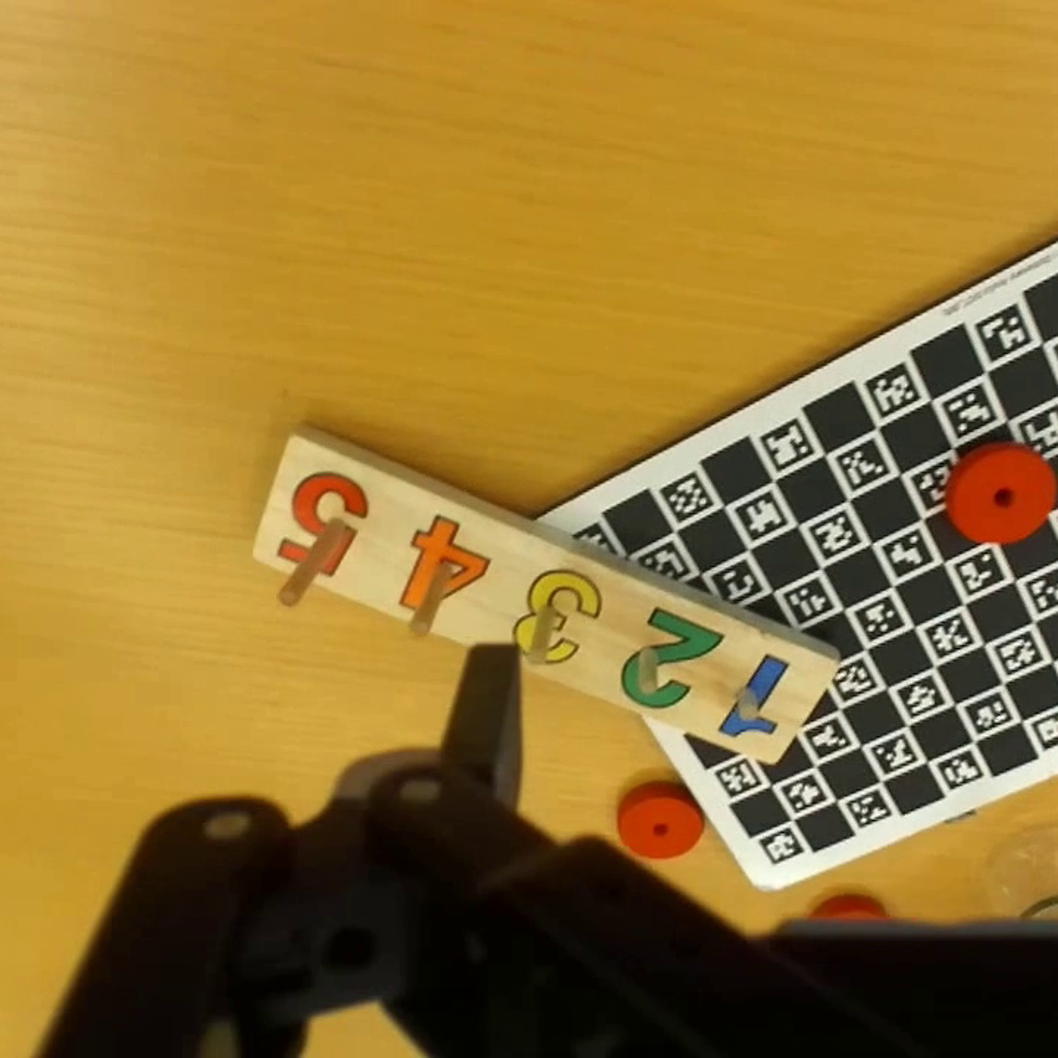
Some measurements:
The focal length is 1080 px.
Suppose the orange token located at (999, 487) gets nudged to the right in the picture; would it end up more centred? no
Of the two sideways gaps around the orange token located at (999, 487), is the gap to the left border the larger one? yes
